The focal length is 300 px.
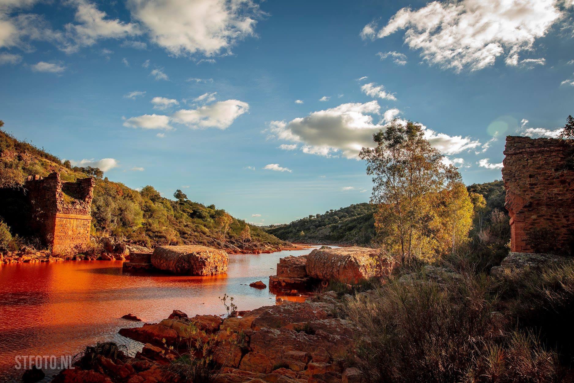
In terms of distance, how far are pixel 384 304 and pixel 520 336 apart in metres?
1.96

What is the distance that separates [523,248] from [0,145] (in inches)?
1262

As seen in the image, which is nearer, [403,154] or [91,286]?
[91,286]

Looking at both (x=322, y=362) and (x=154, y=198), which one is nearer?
(x=322, y=362)

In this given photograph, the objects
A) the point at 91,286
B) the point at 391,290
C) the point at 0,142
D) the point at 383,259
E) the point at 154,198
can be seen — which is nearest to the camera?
the point at 391,290

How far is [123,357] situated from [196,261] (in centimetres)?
951

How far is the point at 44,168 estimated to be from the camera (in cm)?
2459

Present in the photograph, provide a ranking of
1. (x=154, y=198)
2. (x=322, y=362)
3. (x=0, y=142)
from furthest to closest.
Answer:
(x=154, y=198)
(x=0, y=142)
(x=322, y=362)

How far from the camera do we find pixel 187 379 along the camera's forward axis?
3.28 meters

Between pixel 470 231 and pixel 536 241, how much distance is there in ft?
70.6

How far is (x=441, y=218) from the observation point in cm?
1764

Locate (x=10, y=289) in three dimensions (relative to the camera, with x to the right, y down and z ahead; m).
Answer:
(-8.12, 2.87, 8.67)

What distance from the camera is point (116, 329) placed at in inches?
225

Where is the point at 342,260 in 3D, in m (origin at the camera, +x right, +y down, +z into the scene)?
(2.02, 2.49, 10.70)

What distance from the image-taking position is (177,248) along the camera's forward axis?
14.5m

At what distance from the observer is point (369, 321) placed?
13.3 ft

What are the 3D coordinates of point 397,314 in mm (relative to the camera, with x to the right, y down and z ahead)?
(1388, 1544, 3717)

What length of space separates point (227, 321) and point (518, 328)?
4.59 metres

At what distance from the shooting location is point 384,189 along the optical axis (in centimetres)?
1238

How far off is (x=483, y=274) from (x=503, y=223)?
831 inches

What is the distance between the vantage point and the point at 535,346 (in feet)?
8.55

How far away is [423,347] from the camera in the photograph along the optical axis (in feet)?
8.95

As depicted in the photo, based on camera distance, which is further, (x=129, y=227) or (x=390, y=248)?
(x=129, y=227)
